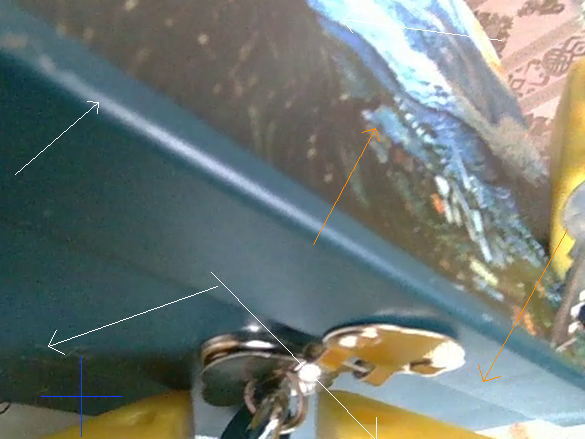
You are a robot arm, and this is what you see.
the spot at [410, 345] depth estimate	2.7 inches.
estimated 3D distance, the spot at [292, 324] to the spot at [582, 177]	2.3 inches.
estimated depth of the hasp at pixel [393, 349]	2.7 inches.
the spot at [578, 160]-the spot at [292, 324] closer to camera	The spot at [292, 324].
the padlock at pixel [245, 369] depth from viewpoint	3.0 inches.
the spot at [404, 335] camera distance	2.6 inches.
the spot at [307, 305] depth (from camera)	2.4 inches.
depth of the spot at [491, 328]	2.7 inches.
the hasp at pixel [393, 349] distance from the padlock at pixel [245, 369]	0.9 inches.
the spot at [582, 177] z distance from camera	3.6 inches.
